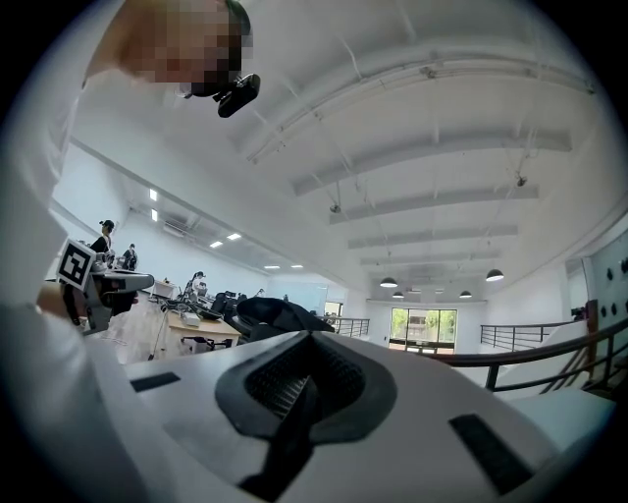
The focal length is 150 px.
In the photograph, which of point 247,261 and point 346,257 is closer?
point 346,257

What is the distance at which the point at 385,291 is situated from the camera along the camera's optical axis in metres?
6.485

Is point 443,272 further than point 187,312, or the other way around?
point 443,272

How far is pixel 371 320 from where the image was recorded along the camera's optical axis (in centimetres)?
658.3

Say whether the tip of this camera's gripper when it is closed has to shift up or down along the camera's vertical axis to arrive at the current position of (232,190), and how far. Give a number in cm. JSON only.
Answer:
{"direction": "up", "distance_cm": 115.3}

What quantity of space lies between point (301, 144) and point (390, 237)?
3737mm

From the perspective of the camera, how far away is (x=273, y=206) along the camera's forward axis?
2.888 metres

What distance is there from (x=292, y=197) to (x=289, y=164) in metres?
0.790

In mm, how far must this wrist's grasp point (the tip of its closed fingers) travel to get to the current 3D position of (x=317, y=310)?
6646

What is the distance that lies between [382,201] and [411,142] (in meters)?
1.568

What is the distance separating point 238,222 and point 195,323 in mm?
1649

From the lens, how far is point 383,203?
3.272 metres

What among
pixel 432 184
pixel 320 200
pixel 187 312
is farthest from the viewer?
pixel 320 200

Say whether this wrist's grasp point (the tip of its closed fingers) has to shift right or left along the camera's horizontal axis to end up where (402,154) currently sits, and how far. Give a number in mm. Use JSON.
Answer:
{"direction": "right", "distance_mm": 1408}

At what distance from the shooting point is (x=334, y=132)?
1.819 meters

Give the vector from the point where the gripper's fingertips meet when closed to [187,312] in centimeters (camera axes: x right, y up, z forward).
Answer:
(-148.8, -61.3, 129.7)

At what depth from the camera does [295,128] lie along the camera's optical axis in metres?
1.685

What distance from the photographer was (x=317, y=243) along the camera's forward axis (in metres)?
4.102

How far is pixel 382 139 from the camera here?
177.6 centimetres

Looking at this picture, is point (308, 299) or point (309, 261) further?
point (308, 299)

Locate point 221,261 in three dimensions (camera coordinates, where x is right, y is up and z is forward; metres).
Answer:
(-4.324, -0.227, 6.349)

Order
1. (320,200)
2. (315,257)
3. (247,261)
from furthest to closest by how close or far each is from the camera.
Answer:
1. (247,261)
2. (315,257)
3. (320,200)

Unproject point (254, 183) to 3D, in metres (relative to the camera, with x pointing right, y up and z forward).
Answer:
(-1.081, 1.358, 2.475)

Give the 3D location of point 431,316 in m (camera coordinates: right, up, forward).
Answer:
(5.296, -2.688, 5.399)

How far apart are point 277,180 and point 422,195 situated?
123.30 inches

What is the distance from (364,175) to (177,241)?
7.270 meters

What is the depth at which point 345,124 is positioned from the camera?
1.672 meters
